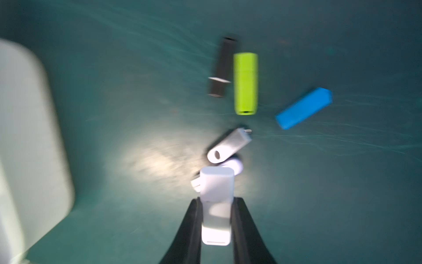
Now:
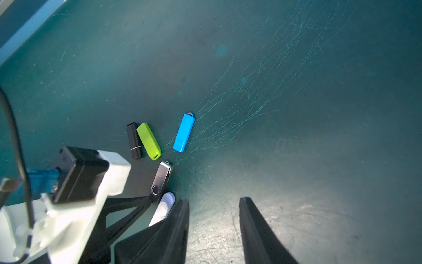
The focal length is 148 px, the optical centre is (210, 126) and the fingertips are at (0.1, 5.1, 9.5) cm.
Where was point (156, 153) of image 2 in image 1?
[248, 108]
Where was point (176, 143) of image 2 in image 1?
[284, 114]
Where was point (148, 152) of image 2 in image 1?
[237, 100]
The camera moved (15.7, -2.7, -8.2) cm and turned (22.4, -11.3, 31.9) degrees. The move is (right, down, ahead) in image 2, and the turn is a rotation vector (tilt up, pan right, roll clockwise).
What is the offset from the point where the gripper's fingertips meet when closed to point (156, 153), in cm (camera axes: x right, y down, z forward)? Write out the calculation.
Match in image 1: (248, 108)
Lens distortion: small
With the camera's turn undone = (248, 108) rotated by (-22.4, 11.3, -31.9) degrees = (280, 137)
Shift in x = 280 - 156 = 124 px
Pixels from centre = 280 - 210 = 70 px
Depth = (focal length * move right - pixels from centre * move ahead) / shift = (148 * 15.7 - 70 * (-8.2)) / 124 = (2323.6 - (-574)) / 124 = 2897.6 / 124 = 23.4 cm
Right of the camera ~ -8.5 cm
Down from the camera ~ 3.9 cm
Offset = (right, down, depth) - fingertips = (-8.5, 3.9, 23.4) - (0.1, 5.1, 9.5) = (-8.6, -1.2, 13.9) cm
Would closing now pinch that exact spot? no
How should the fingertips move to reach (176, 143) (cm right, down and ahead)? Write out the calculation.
Match in image 1: (284, 114)
Lens distortion: small
With the camera's turn undone = (284, 114) rotated by (-22.4, 11.3, -31.9) degrees = (319, 121)
Shift in x = 319 - 176 = 143 px
Pixels from centre = 319 - 210 = 109 px
Depth = (focal length * move right - pixels from centre * move ahead) / shift = (148 * 15.7 - 109 * (-8.2)) / 143 = (2323.6 - (-893.8)) / 143 = 3217.4 / 143 = 22.5 cm
Right of the camera ~ -5.2 cm
Down from the camera ~ 2.4 cm
Offset = (right, down, depth) - fingertips = (-5.2, 2.4, 22.5) - (0.1, 5.1, 9.5) = (-5.3, -2.7, 13.0) cm
Would closing now pinch that exact spot? no
